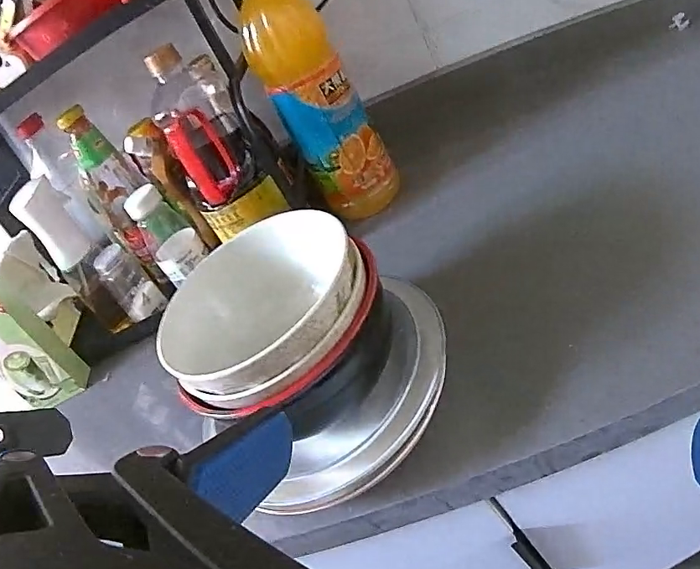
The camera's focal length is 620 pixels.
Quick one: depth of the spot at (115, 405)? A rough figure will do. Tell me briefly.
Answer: About 655 mm from the camera.
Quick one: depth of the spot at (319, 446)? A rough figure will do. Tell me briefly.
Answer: About 412 mm from the camera.
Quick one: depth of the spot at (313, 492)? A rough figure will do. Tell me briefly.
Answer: About 392 mm from the camera.
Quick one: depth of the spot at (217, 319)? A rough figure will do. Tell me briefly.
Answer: About 479 mm from the camera.
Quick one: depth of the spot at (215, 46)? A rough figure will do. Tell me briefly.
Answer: About 549 mm from the camera.
